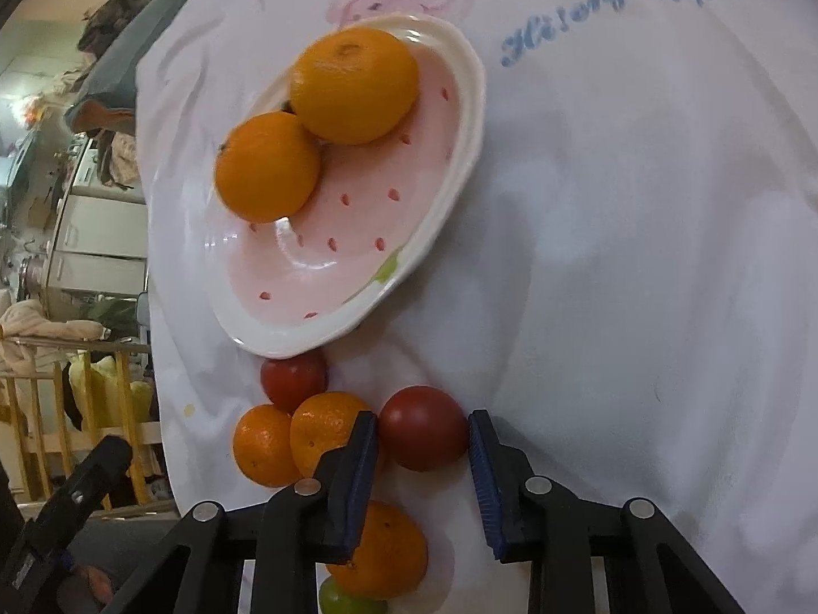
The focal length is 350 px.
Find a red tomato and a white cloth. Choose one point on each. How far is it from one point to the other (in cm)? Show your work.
Red tomato: pixel (423, 435), depth: about 11.1 cm
White cloth: pixel (663, 240), depth: about 8.0 cm
Gap across the image: about 9.1 cm
Depth gap = 11.1 - 8.0 = 3.1 cm
Distance = sqrt(gap across the image^2 + depth gap^2) = sqrt(9.1^2 + 3.1^2) = 9.6 cm
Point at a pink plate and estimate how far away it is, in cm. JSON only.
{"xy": [358, 274], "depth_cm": 15.2}
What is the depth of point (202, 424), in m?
0.205
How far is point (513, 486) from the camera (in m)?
0.078
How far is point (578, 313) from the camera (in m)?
0.097
